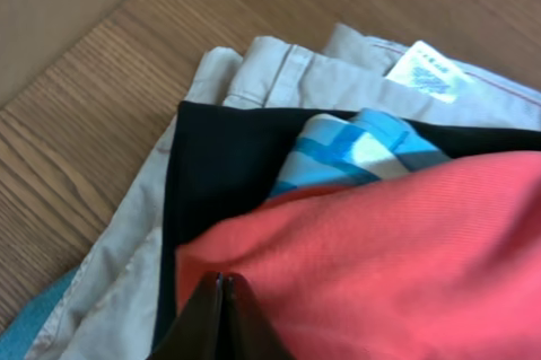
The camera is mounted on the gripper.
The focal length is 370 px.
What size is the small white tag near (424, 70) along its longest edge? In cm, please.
3.8
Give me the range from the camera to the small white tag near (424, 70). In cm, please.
20.2
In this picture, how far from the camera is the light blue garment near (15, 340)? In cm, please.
18.7
